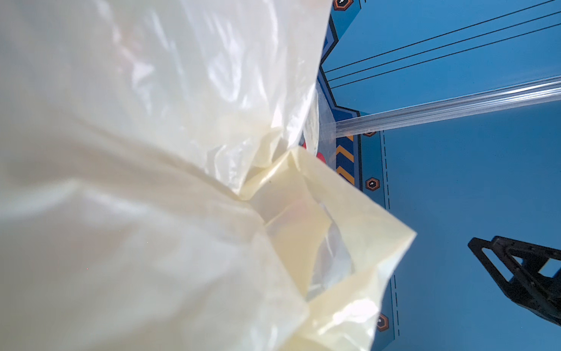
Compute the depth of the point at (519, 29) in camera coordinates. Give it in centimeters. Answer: 68.2
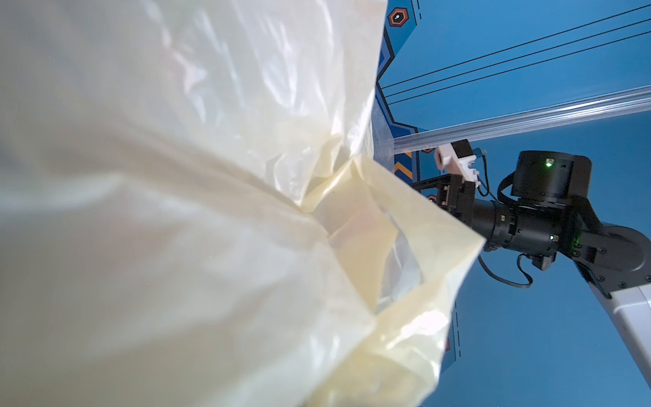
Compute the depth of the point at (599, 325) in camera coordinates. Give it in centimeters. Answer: 64.9
